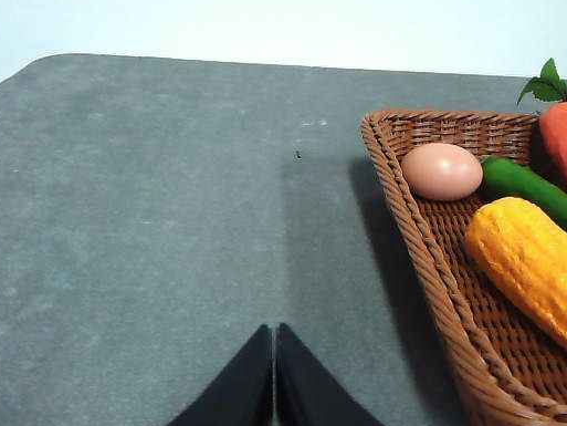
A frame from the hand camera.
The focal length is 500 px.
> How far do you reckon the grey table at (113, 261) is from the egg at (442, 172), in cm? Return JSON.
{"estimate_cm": 24.4}
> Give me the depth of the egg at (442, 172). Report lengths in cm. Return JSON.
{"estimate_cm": 37.8}
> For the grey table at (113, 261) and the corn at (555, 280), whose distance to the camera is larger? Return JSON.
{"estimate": "grey table"}
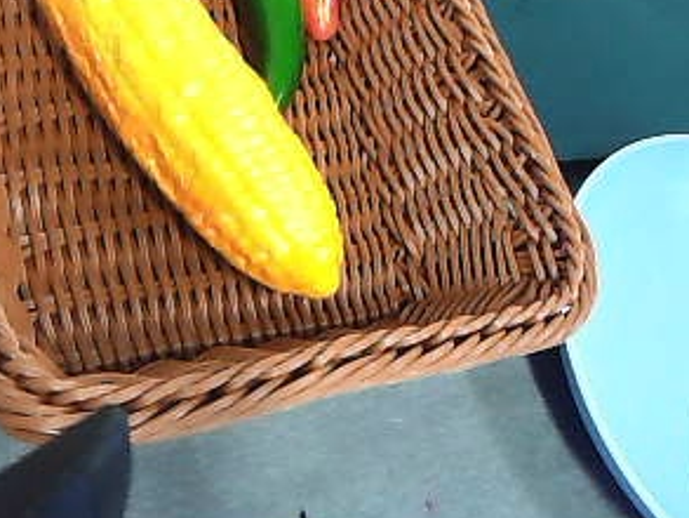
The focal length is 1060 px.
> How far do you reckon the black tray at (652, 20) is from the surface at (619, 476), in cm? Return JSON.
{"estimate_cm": 25.5}
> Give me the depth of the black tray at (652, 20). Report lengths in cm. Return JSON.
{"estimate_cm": 52.2}
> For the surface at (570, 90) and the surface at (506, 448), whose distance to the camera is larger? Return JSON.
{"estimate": "surface at (570, 90)"}
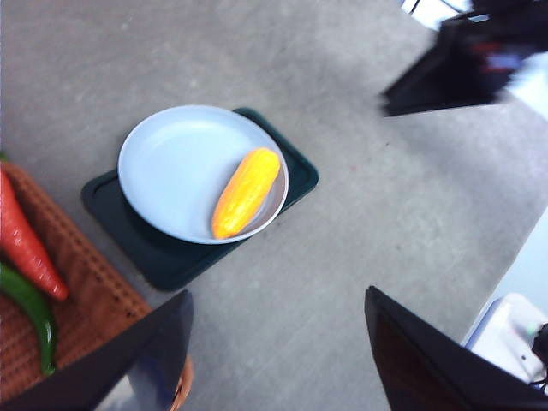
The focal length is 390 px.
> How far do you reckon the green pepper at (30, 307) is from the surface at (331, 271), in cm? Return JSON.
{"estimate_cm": 31.6}
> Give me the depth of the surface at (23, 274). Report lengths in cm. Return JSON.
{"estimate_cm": 35.6}
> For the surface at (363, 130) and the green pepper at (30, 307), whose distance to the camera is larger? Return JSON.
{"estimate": "surface at (363, 130)"}
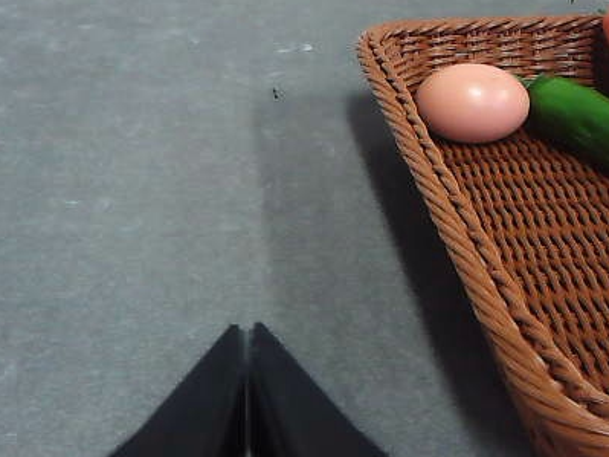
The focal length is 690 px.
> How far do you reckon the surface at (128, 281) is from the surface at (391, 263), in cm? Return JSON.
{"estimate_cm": 12.3}
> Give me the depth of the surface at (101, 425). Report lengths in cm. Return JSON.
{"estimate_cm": 25.5}
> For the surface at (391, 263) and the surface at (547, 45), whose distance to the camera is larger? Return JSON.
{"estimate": "surface at (547, 45)"}
